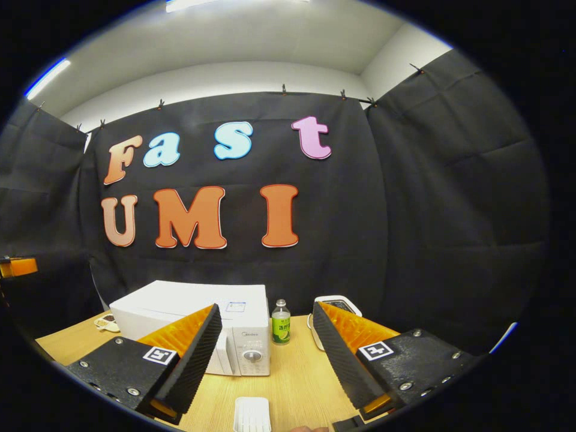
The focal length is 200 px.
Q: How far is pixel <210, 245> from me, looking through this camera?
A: Around 30.2 inches
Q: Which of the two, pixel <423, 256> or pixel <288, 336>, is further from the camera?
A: Pixel <423, 256>
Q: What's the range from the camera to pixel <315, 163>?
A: Around 34.0 inches
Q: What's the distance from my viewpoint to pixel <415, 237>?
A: Around 28.8 inches
